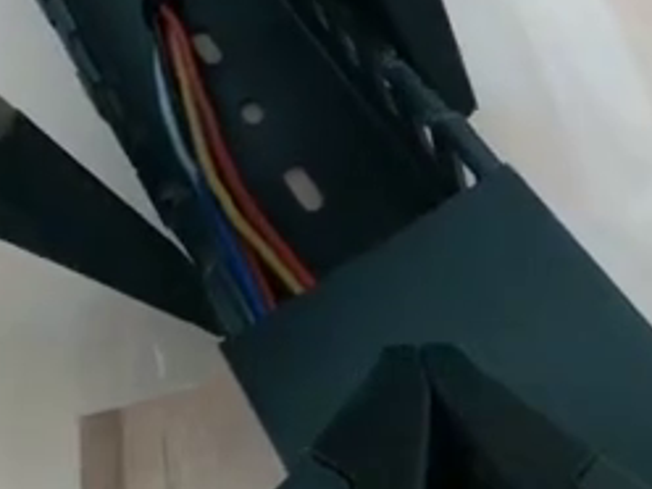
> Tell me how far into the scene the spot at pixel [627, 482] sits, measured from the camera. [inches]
2.7 inches, roughly.
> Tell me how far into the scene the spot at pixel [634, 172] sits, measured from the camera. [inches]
6.1 inches, roughly.
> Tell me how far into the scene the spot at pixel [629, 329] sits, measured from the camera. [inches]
3.9 inches, roughly.
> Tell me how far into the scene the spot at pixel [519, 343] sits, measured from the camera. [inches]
4.0 inches, roughly.
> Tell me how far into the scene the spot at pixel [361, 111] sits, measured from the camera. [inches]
5.0 inches, roughly.
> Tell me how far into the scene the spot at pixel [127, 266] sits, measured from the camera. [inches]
5.2 inches, roughly.
